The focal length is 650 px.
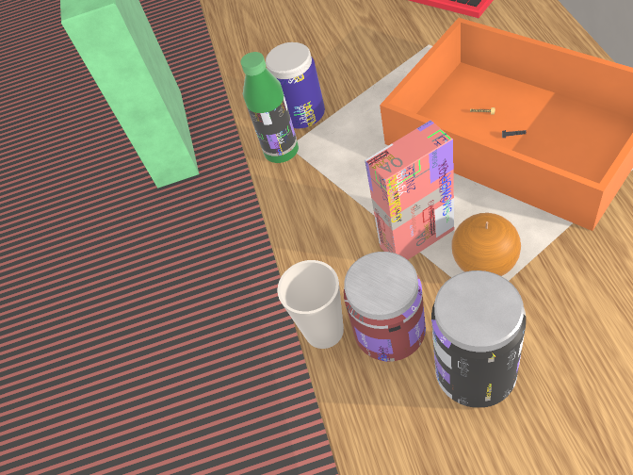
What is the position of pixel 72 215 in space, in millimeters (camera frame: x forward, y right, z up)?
(2190, -825, 75)

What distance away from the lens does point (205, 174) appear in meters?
2.19

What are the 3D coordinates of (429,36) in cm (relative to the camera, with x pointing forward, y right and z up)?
(104.2, 18.0, 32.1)

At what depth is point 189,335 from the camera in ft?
6.02

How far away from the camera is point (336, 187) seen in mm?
894

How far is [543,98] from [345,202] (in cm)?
31.8

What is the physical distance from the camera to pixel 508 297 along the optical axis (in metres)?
0.59

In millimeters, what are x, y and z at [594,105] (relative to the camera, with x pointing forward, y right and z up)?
(890, 379, 180)

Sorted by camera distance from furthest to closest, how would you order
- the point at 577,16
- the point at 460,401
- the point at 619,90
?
the point at 577,16
the point at 619,90
the point at 460,401

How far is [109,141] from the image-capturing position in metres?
2.37

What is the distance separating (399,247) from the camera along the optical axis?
77.4cm

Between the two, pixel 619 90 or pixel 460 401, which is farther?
pixel 619 90

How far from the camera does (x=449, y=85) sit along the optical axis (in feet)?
3.16

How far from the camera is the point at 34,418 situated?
1768 millimetres

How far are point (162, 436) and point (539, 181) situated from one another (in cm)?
125.5

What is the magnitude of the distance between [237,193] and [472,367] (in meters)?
1.59

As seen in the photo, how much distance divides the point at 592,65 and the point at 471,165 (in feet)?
0.67

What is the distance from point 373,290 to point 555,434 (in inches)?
9.11

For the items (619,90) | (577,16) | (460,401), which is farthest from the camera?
(577,16)

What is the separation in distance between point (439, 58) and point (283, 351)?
1.03 meters

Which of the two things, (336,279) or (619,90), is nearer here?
(336,279)

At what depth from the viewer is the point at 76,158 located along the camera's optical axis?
235.2cm
